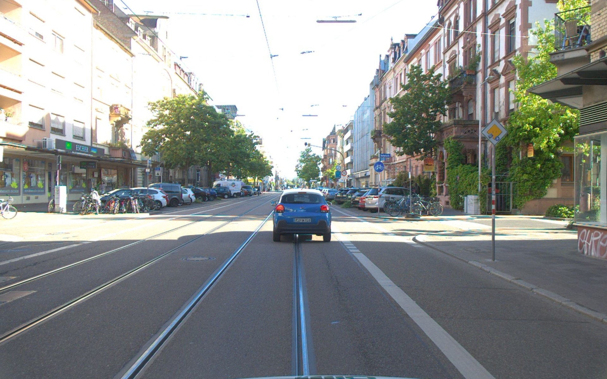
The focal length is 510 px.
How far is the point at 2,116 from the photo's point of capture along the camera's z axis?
94.2 feet

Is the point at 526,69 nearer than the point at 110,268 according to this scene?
No

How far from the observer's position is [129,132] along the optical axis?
53.1 meters

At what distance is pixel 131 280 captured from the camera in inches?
336

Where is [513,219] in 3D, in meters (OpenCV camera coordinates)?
(9.68, 1.48, 24.09)

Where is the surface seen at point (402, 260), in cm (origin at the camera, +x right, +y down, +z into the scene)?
(205, 153, 1109)

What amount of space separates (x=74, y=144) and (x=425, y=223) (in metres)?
24.9

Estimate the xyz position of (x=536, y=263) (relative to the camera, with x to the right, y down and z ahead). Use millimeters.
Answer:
(4655, 1508, 10437)

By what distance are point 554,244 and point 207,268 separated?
9405 mm

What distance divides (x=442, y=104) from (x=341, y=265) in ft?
97.6

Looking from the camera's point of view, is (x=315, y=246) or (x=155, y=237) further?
(x=155, y=237)

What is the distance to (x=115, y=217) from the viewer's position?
26.3 meters

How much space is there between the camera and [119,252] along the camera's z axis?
1217 cm

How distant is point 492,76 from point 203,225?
56.9 feet

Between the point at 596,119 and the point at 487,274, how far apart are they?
4797 mm

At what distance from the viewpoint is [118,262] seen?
10.5m

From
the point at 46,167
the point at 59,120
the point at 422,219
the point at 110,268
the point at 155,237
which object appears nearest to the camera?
the point at 110,268

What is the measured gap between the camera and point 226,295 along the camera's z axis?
7.34m

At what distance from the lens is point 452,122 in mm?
34759

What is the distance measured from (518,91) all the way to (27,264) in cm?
2403

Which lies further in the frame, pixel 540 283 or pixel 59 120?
pixel 59 120

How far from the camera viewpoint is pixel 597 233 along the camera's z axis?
11.4 metres

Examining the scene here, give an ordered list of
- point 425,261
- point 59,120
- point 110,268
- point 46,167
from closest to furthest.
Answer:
point 110,268
point 425,261
point 46,167
point 59,120
